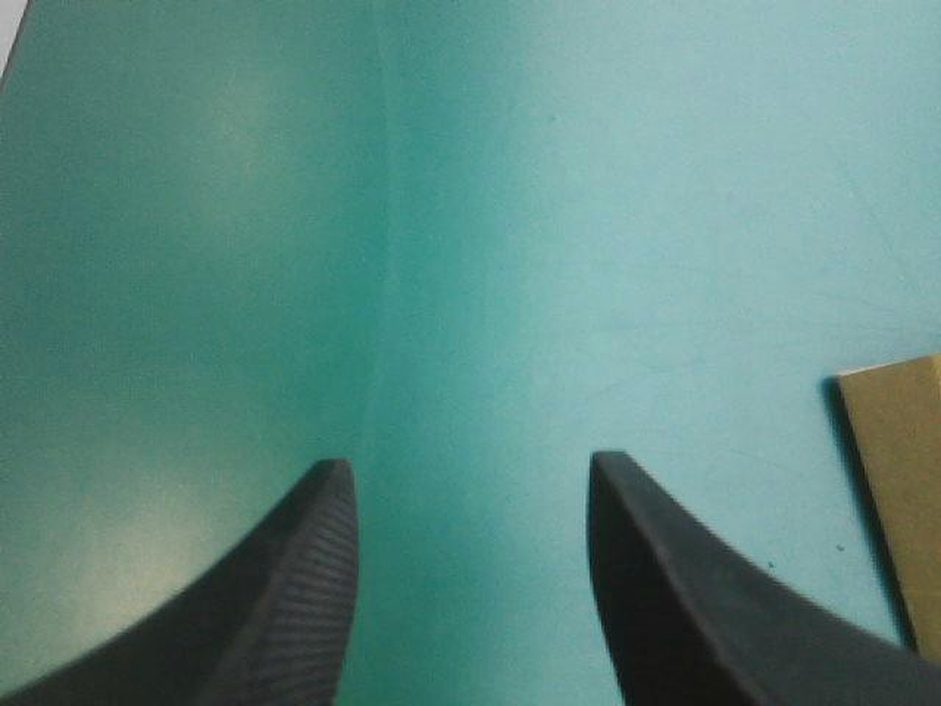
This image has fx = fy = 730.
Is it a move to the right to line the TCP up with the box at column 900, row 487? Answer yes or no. yes
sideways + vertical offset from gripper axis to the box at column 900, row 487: 0.167 metres to the right; 0.090 metres down
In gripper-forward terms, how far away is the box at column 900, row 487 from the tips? around 0.139 metres
